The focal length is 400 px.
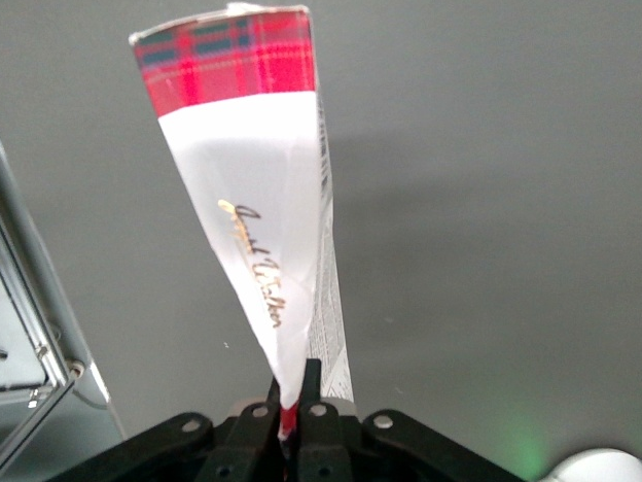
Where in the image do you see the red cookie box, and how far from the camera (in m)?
(262,213), 0.123 m

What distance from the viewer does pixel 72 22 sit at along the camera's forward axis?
1.273ft

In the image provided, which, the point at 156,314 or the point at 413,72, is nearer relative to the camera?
the point at 413,72

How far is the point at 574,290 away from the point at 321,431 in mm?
499

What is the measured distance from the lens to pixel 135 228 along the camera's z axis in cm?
45.8

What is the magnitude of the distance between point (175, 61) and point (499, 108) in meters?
0.392

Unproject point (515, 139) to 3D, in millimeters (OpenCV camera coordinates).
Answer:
(210, -109, 428)

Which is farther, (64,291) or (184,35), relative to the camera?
(64,291)

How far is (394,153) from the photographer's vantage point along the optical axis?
1.420 feet

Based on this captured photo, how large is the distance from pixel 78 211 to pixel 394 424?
1.511ft

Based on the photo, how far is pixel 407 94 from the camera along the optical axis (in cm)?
41.2

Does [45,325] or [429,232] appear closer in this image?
[429,232]

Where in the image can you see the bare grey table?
(508, 202)

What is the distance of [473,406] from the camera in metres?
0.551

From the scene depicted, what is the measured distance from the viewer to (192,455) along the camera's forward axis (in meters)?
0.102

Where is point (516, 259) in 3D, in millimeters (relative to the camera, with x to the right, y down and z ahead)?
(236, 22, 475)

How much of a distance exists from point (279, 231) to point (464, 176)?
1.203 ft

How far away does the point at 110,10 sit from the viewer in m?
0.385

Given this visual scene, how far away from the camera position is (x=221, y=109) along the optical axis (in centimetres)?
11.6
